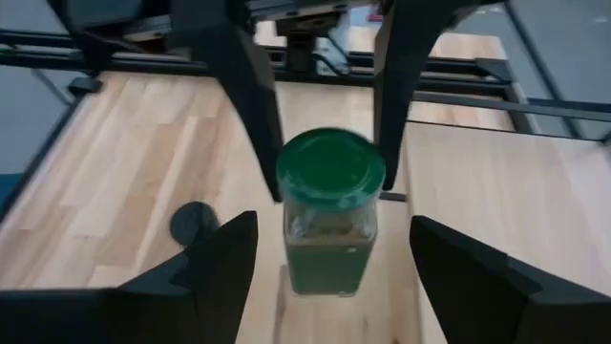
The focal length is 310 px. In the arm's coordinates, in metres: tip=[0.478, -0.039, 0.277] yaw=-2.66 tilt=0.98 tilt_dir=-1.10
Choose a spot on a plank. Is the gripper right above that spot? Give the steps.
Plank: pixel (514, 187)
Where the gripper would land: (328, 266)
Offset right in the image ≈ 0.179 m
Offset up in the image ≈ 0.105 m
Image right, in the arm's axes = (cos(yaw), sin(yaw)) = (cos(-2.66), sin(-2.66)) = (-0.886, -0.463)
Image up, in the arm's axes = (-sin(yaw), cos(yaw)) = (0.463, -0.886)
Move = offset right * image right + offset up * image up = 0.179 * (-0.886, -0.463) + 0.105 * (0.463, -0.886) = (-0.110, -0.176) m
Target = tip + move = (0.478, -0.039) + (-0.110, -0.176) = (0.368, -0.215) m
Distance to move = sqrt((-0.110)^2 + (-0.176)^2) = 0.208 m
Lined up (within 0.02 m)? 0.208 >= 0.02, so no
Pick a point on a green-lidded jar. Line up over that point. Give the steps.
Green-lidded jar: pixel (329, 167)
Where the gripper would land: (328, 266)
Offset right in the image ≈ -0.001 m
Offset up in the image ≈ 0.026 m
Image right, in the arm's axes = (cos(yaw), sin(yaw)) = (cos(-2.66), sin(-2.66)) = (-0.886, -0.463)
Image up, in the arm's axes = (-sin(yaw), cos(yaw)) = (0.463, -0.886)
Move = offset right * image right + offset up * image up = -0.001 * (-0.886, -0.463) + 0.026 * (0.463, -0.886) = (0.013, -0.023) m
Target = tip + move = (0.478, -0.039) + (0.013, -0.023) = (0.491, -0.062) m
Distance to move = sqrt(0.013^2 + (-0.023)^2) = 0.026 m
Lined up to begin with (within 0.02 m)? 0.026 >= 0.02, so no
